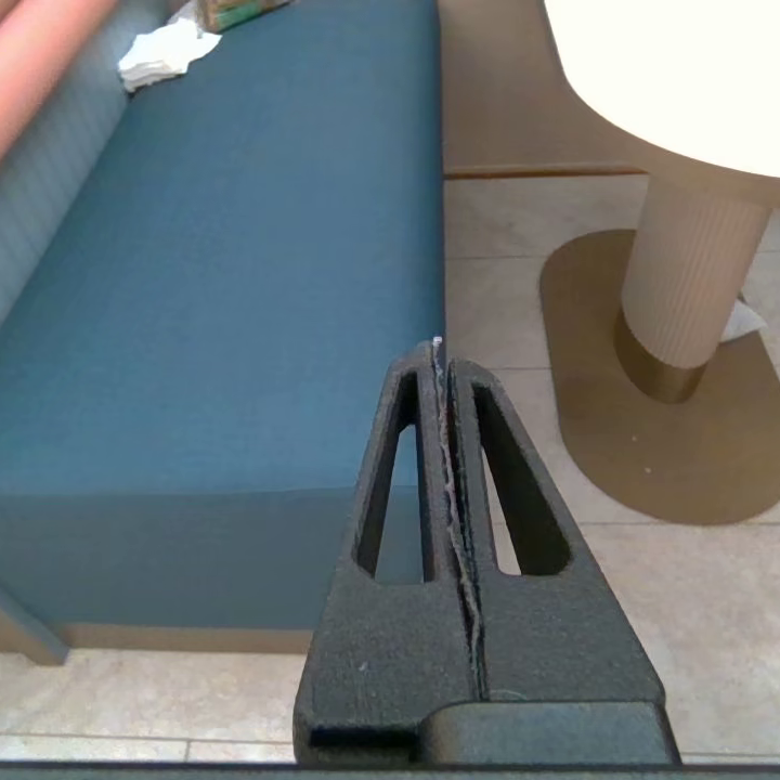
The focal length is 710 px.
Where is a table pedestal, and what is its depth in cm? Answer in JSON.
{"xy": [676, 415], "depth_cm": 114.5}
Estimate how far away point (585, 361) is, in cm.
123.6
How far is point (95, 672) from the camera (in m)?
0.947
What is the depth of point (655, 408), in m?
1.158
